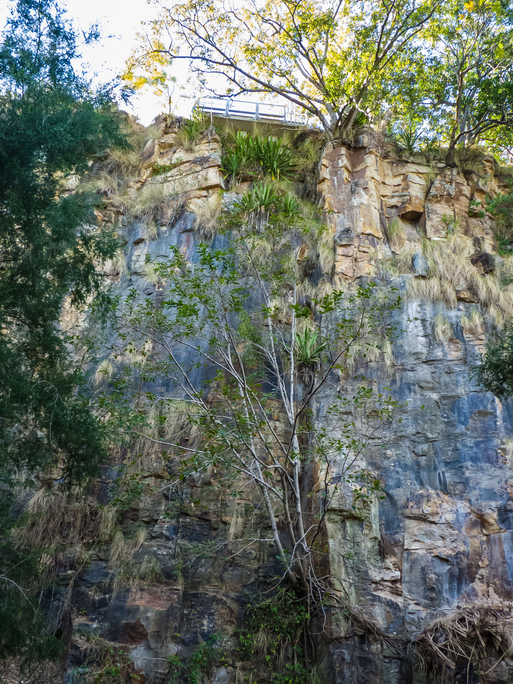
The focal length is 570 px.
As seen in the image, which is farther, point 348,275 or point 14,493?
point 348,275

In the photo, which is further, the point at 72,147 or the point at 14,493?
the point at 14,493

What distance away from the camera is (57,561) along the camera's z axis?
8.62 meters

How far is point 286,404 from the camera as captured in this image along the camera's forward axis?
332 inches

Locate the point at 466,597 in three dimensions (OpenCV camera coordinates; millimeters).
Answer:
(2862, 3482, 7585)

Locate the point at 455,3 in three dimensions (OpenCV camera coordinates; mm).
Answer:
(4856, -8246, 14022)

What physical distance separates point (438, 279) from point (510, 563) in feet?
17.7

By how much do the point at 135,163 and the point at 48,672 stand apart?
1144 cm

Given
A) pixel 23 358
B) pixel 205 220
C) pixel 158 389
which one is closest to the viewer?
pixel 23 358

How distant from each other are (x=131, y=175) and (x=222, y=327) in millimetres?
6553

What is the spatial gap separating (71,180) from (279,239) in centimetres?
582

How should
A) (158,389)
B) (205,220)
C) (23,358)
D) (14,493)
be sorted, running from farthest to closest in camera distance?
(205,220), (158,389), (14,493), (23,358)

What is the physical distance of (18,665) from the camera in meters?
7.61

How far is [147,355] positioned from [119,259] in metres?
2.88

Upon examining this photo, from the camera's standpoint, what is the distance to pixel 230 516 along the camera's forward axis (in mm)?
9061

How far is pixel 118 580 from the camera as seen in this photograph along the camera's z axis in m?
8.28

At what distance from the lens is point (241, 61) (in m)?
14.5

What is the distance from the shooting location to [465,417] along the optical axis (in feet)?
30.2

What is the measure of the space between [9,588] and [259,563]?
3811 mm

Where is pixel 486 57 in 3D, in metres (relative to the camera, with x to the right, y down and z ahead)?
(5.68, -7.02, 14.13)

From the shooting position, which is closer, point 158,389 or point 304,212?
point 158,389

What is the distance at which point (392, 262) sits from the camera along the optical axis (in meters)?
11.6

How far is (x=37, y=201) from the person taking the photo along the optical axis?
6.86 metres
